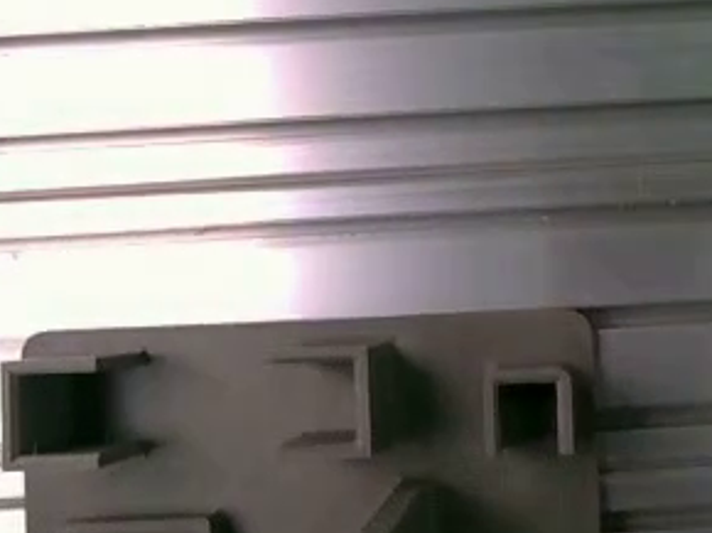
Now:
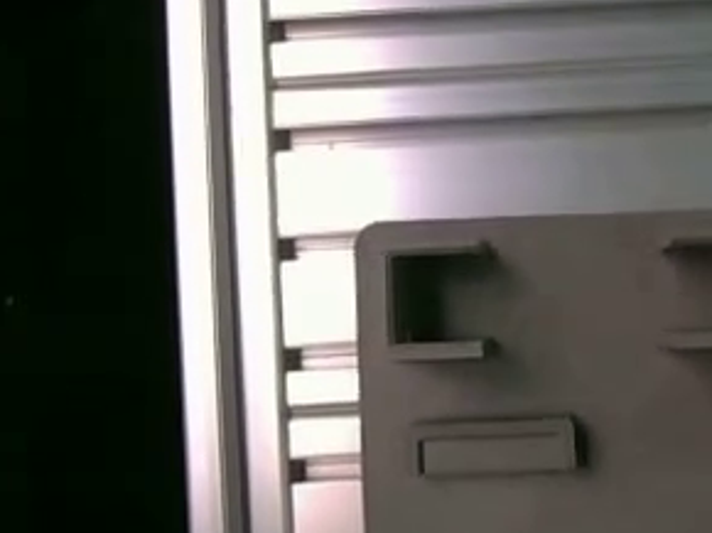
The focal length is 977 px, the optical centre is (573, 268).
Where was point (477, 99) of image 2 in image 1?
[141, 213]
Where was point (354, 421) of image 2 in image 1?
[22, 516]
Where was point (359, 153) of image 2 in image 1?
[38, 262]
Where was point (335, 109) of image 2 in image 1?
[10, 223]
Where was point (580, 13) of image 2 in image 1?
[239, 132]
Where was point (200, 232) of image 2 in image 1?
out of view
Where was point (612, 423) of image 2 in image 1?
[257, 519]
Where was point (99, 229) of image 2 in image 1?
hidden
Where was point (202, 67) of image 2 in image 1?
out of view
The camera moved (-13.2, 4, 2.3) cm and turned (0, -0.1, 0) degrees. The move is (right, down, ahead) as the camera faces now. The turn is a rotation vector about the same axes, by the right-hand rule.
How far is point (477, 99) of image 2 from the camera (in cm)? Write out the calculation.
In image 1: (141, 213)
Lens distortion: small
Without the rotation = (141, 213) rotated by (0, 0.1, 0) degrees = (143, 213)
Parallax in x = 143 − 477 = -334 px
Pixels from centre = 143 − 573 = -430 px
Depth = (focal length × move right − pixels from centre × move ahead) ÷ parallax = (977 × (-13.2) − (-430) × 2.3) ÷ (-334) = (-12896.4 − (-989)) ÷ (-334) = -11907.4 ÷ (-334) = 35.7 cm
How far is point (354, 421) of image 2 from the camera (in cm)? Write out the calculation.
In image 1: (22, 516)
Lens distortion: small
Without the rotation = (22, 516) rotated by (0, 0.1, 0) degrees = (24, 516)
Parallax in x = 24 − 354 = -330 px
Pixels from centre = 24 − 573 = -549 px
Depth = (focal length × move right − pixels from centre × move ahead) ÷ parallax = (977 × (-13.2) − (-549) × 2.3) ÷ (-330) = (-12896.4 − (-1262.7)) ÷ (-330) = -11633.7 ÷ (-330) = 35.3 cm
